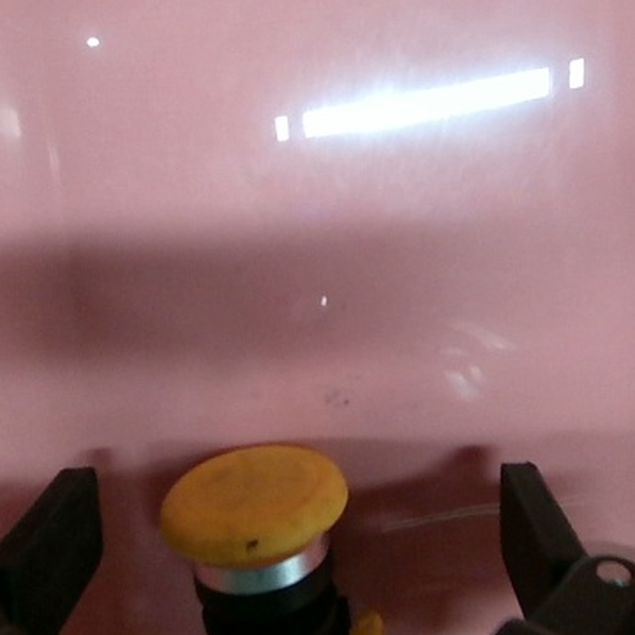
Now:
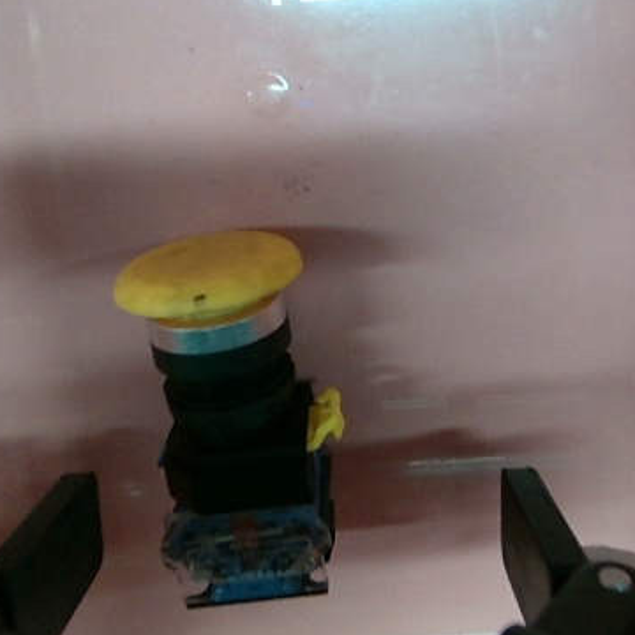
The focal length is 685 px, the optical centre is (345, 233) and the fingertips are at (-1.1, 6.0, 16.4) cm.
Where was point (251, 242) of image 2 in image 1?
[295, 465]
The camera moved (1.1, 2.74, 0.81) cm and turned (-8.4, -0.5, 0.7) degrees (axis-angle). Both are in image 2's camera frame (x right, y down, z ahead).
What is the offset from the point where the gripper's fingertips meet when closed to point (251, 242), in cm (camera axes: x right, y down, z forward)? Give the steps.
Same point in image 1: (295, 465)
Lens distortion: small
Corrected for the turn = (295, 465) rotated by (8.4, 0.5, -0.7) degrees = (305, 358)
Disparity in y = 358 − 242 = 116 px
Pixels from centre = 358 − 233 = 125 px
Depth = (focal length × move down − pixels from centre × move ahead) / disparity = (685 × 2.74 − 125 × 0.81) / 116 = (1876.9 − 101.25) / 116 = 1775.65 / 116 = 15.3 cm
Right of the camera = (x − centre x) × depth / focal length = (251 − 345) × 15.3 / 685 = -2.1 cm
Down from the camera = (y − centre y) × depth / focal length = (242 − 233) × 15.3 / 685 = 0.2 cm
From the fingertips = (right, down, depth) − fingertips = (-2.1, 0.2, 15.3) − (-1.1, 6.0, 16.4) = (-1.0, -5.8, -1.1) cm
Is that point where the fingertips would close? no
